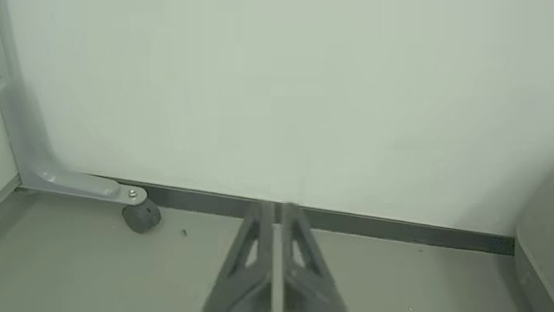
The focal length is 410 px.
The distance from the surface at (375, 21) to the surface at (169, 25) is 29.0 cm.
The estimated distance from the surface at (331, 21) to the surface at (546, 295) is 53.0 cm.
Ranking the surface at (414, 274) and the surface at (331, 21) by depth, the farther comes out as the surface at (414, 274).
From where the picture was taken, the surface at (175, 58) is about 61.6 cm away.
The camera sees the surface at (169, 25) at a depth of 59.1 cm.
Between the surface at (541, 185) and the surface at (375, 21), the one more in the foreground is the surface at (375, 21).
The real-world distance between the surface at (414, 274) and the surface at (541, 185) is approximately 26.7 cm.
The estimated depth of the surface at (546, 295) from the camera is 59.8 cm.
